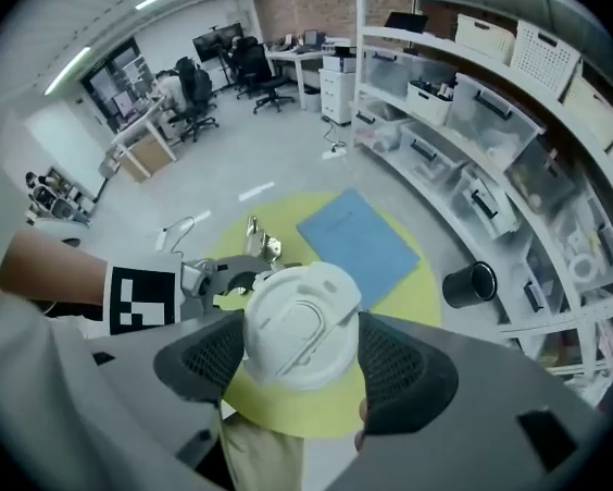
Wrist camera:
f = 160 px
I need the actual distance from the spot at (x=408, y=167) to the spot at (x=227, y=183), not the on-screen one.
Close to 1.61 m.

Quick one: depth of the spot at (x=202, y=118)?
Approximately 2.31 m.

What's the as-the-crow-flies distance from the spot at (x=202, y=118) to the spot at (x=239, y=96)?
Roughly 1.09 m.

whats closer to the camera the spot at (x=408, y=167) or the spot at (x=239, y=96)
The nearer one is the spot at (x=408, y=167).

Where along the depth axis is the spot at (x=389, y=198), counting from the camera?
Depth: 1.19 m.

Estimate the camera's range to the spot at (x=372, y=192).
About 1.23 m from the camera.

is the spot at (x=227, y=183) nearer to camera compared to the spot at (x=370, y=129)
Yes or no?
No

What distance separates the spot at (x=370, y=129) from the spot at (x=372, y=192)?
The distance is about 0.52 m.

